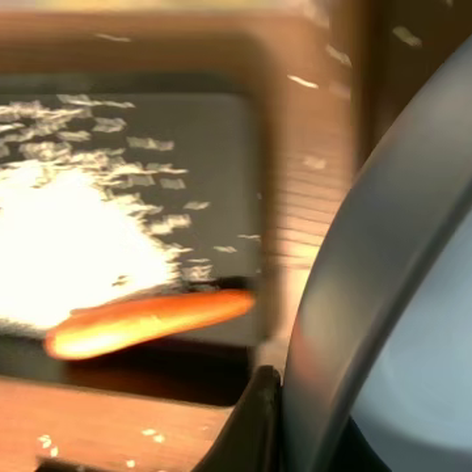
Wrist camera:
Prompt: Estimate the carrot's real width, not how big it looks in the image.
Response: About 24 millimetres

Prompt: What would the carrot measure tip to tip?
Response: About 140 millimetres

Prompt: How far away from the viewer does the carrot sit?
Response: About 266 millimetres

